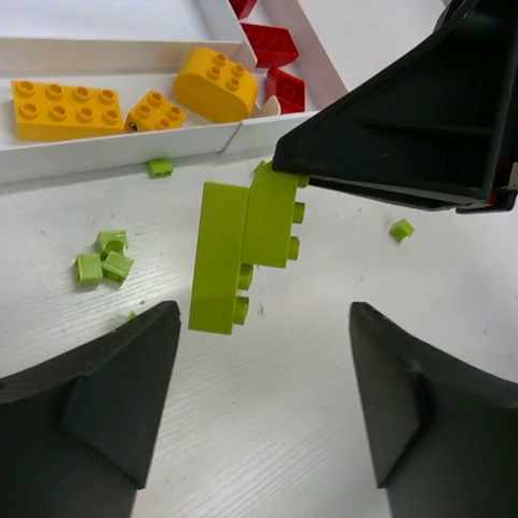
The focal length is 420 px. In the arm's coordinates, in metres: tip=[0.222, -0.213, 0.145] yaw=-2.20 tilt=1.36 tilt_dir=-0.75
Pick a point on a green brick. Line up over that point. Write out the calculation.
Green brick: at (87, 263)
Spot straight below the gripper: (232, 334)
Error right in the image ~ -0.058 m
Error up in the image ~ 0.058 m
Image right, in the arm's axes = (cos(yaw), sin(yaw)) = (cos(-2.20), sin(-2.20)) = (-0.589, -0.808)
Image up, in the arm's axes = (-sin(yaw), cos(yaw)) = (0.808, -0.589)
Move = error right * image right + error up * image up = -0.058 * (-0.589, -0.808) + 0.058 * (0.808, -0.589) = (0.081, 0.013) m
New position = tip + move = (0.222, -0.213) + (0.081, 0.013) = (0.303, -0.200) m
Distance to move = sqrt(0.081**2 + 0.013**2) = 0.082 m
Already lined up (within 0.02 m)? 0.082 >= 0.02, so no
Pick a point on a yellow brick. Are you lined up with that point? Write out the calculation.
Yellow brick: at (215, 86)
Spot straight below the gripper: (232, 334)
Error right in the image ~ 0.000 m
Error up in the image ~ 0.207 m
Image right, in the arm's axes = (cos(yaw), sin(yaw)) = (cos(-2.20), sin(-2.20)) = (-0.589, -0.808)
Image up, in the arm's axes = (-sin(yaw), cos(yaw)) = (0.808, -0.589)
Move = error right * image right + error up * image up = 0.000 * (-0.589, -0.808) + 0.207 * (0.808, -0.589) = (0.167, -0.122) m
New position = tip + move = (0.222, -0.213) + (0.167, -0.122) = (0.389, -0.335) m
Distance to move = sqrt(0.167**2 + (-0.122)**2) = 0.207 m
Lined up (within 0.02 m)? 0.207 >= 0.02, so no
